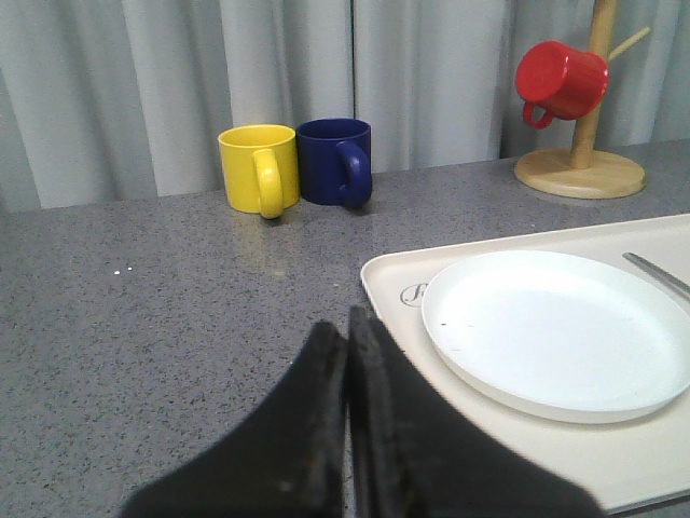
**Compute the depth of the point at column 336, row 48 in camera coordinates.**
About 62.5 centimeters

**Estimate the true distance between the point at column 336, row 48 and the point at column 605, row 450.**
About 49.7 centimeters

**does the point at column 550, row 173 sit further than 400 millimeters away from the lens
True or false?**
True

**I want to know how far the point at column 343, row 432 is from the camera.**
About 9.4 centimeters

